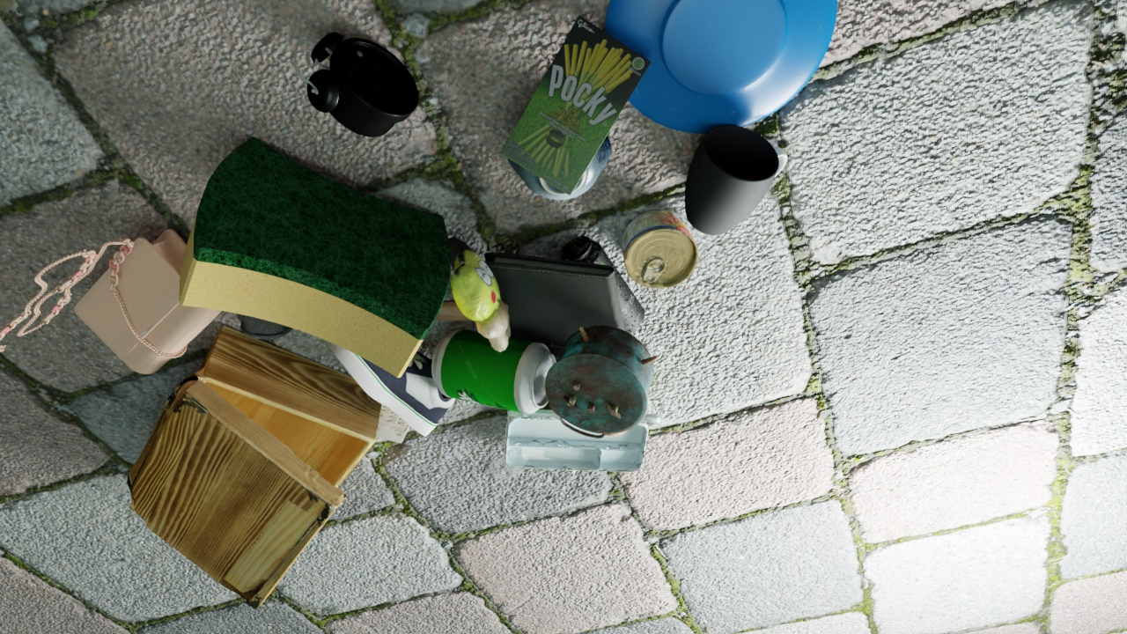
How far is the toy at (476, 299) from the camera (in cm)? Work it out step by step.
Edges: (459, 252), (502, 351)
True size ≈ 12.1 cm
Size in pixels = √((502 − 459)² + (351 − 252)²) = 108 px
Focal length ≈ 810 px
Distance from the camera = focal length × true size / size in pixels = 810 × 12.1 / 108 = 90.8 cm
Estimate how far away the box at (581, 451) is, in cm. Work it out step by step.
Edges: (506, 438), (646, 443)
True size ≈ 19.6 cm
Size in pixels = √((646 − 506)² + (443 − 438)²) = 140 px
Distance from the camera = focal length × true size / size in pixels = 810 × 19.6 / 140 = 113.4 cm
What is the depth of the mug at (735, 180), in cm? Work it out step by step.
Edges: (755, 132), (694, 228)
True size ≈ 12.3 cm
Size in pixels = √((755 − 694)² + (228 − 132)²) = 114 px
Distance from the camera = focal length × true size / size in pixels = 810 × 12.3 / 114 = 87.4 cm
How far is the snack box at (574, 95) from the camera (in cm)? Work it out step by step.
Edges: (614, 38), (535, 177)
True size ≈ 15.6 cm
Size in pixels = √((614 − 535)² + (177 − 38)²) = 160 px
Distance from the camera = focal length × true size / size in pixels = 810 × 15.6 / 160 = 79.0 cm
